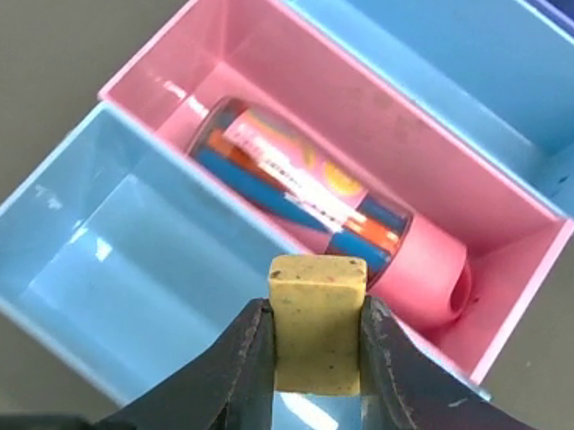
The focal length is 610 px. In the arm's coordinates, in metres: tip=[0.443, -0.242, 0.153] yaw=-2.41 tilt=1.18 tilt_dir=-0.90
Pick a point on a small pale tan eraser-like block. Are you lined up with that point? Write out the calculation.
Small pale tan eraser-like block: pixel (315, 290)
Spot straight below the gripper: (315, 314)
Gap right in the image: about -0.003 m
Gap up in the image: about 0.003 m
Image right, in the arm's axes = (cos(yaw), sin(yaw)) = (cos(-2.41), sin(-2.41)) = (-0.744, -0.668)
Image up, in the arm's axes = (-sin(yaw), cos(yaw)) = (0.668, -0.744)
Move = gap right * image right + gap up * image up = -0.003 * (-0.744, -0.668) + 0.003 * (0.668, -0.744) = (0.004, 0.000) m
New position = tip + move = (0.443, -0.242) + (0.004, 0.000) = (0.447, -0.242) m
Distance to move = sqrt(0.004^2 + 0.000^2) = 0.004 m
Lined up (within 0.02 m)? 0.004 < 0.02, so yes
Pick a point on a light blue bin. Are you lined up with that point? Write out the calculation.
Light blue bin: pixel (434, 22)
Spot straight below the gripper: (315, 314)
Gap right in the image: about 0.072 m
Gap up in the image: about 0.162 m
Image right, in the arm's axes = (cos(yaw), sin(yaw)) = (cos(-2.41), sin(-2.41)) = (-0.744, -0.668)
Image up, in the arm's axes = (-sin(yaw), cos(yaw)) = (0.668, -0.744)
Move = gap right * image right + gap up * image up = 0.072 * (-0.744, -0.668) + 0.162 * (0.668, -0.744) = (0.055, -0.169) m
New position = tip + move = (0.443, -0.242) + (0.055, -0.169) = (0.498, -0.411) m
Distance to move = sqrt(0.055^2 + (-0.169)^2) = 0.178 m
Lined up (within 0.02 m)? 0.178 >= 0.02, so no
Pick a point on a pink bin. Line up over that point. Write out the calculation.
Pink bin: pixel (235, 43)
Spot straight below the gripper: (315, 314)
Gap right in the image: about -0.024 m
Gap up in the image: about 0.139 m
Image right, in the arm's axes = (cos(yaw), sin(yaw)) = (cos(-2.41), sin(-2.41)) = (-0.744, -0.668)
Image up, in the arm's axes = (-sin(yaw), cos(yaw)) = (0.668, -0.744)
Move = gap right * image right + gap up * image up = -0.024 * (-0.744, -0.668) + 0.139 * (0.668, -0.744) = (0.111, -0.087) m
New position = tip + move = (0.443, -0.242) + (0.111, -0.087) = (0.554, -0.329) m
Distance to move = sqrt(0.111^2 + (-0.087)^2) = 0.141 m
Lined up before the move (within 0.02 m)? 0.141 >= 0.02, so no
